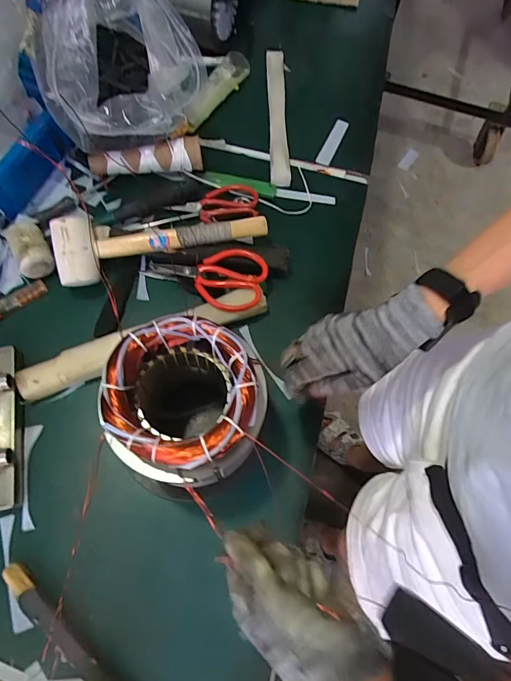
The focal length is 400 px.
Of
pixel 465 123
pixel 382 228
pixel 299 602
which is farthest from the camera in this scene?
pixel 465 123

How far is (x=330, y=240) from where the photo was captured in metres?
0.61

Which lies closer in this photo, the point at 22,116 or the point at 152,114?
the point at 152,114

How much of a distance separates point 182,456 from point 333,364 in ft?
0.51

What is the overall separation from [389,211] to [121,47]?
4.112 feet

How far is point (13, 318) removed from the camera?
1.833 ft

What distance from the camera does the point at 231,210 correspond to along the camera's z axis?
2.033 feet

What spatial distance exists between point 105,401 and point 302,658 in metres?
0.23

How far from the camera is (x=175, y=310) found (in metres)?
0.59

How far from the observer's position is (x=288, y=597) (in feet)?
0.90

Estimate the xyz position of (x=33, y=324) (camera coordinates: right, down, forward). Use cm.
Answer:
(-31.0, -2.3, 56.5)

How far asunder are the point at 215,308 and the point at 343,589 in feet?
2.82

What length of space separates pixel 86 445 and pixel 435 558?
16.46 inches

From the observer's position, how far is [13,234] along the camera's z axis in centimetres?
55.0

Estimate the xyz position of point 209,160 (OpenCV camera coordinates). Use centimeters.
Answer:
(-7.4, -29.4, 66.0)

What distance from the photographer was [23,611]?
0.44 meters

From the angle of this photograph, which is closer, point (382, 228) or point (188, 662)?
point (188, 662)

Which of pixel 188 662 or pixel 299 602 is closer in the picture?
pixel 299 602

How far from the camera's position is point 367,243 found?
4.977ft

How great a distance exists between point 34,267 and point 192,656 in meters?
0.51

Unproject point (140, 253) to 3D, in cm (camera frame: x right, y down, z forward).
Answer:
(-16.1, -12.2, 56.4)

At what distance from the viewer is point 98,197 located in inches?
24.45

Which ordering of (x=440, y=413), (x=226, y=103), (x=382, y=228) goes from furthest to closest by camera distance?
(x=382, y=228)
(x=226, y=103)
(x=440, y=413)
